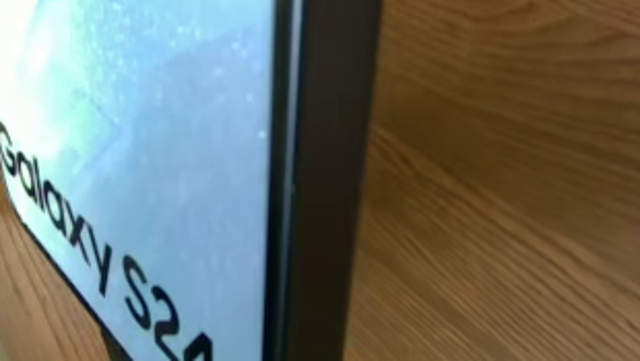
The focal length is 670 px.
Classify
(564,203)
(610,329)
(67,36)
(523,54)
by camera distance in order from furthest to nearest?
(523,54)
(564,203)
(610,329)
(67,36)

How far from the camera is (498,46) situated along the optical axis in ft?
1.583

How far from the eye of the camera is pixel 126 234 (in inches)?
2.73

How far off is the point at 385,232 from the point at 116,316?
41.5 cm

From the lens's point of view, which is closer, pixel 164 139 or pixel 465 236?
pixel 164 139

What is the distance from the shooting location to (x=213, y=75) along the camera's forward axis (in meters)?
0.052

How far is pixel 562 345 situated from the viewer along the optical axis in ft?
1.334

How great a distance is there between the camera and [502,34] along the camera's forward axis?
0.484 m

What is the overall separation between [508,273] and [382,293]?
8.4cm

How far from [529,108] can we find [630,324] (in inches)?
5.67

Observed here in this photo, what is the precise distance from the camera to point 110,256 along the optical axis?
0.075 metres

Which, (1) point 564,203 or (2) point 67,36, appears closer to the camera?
(2) point 67,36

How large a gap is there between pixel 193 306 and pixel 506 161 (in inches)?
16.31

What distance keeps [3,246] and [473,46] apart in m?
0.580

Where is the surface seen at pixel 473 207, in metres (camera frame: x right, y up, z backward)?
(0.096, -0.018, -0.458)

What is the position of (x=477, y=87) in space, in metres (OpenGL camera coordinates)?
(0.104, 0.063, -0.482)

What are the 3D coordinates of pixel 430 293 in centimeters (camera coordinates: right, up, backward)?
(7.0, -7.4, -45.7)

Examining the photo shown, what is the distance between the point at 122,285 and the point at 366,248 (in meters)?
0.422

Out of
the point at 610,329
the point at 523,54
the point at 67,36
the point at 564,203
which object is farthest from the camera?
the point at 523,54

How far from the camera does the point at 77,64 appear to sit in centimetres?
7.1

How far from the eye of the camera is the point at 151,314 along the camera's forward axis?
69mm

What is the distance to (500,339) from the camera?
0.425 metres
